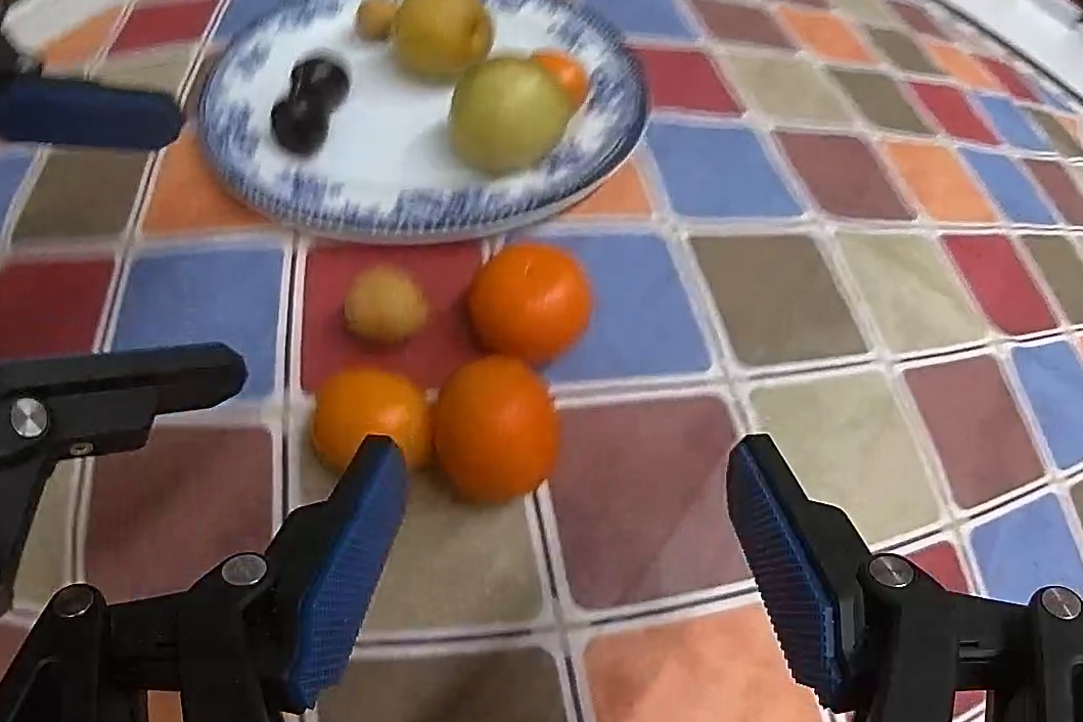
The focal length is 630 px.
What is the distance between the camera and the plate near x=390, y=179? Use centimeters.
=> 25.2 centimeters
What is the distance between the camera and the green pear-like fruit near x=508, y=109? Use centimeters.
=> 23.5 centimeters
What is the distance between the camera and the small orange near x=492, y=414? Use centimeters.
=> 16.2 centimeters
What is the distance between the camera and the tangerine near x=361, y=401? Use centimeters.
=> 16.8 centimeters
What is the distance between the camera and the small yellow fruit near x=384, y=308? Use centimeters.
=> 19.6 centimeters
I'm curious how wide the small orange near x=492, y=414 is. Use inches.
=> 1.3 inches
